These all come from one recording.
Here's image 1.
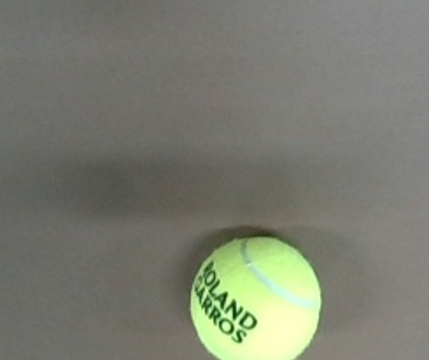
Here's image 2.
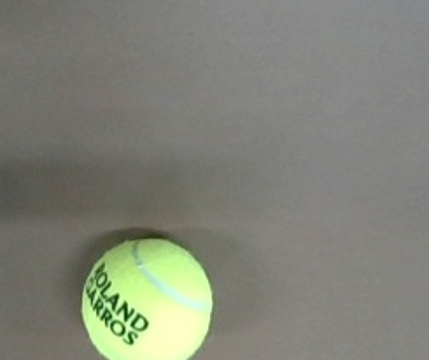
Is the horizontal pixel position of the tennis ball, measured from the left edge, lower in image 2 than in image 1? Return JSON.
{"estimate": "yes"}
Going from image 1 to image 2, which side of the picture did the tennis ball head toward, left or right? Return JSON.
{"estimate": "left"}
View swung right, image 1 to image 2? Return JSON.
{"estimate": "yes"}
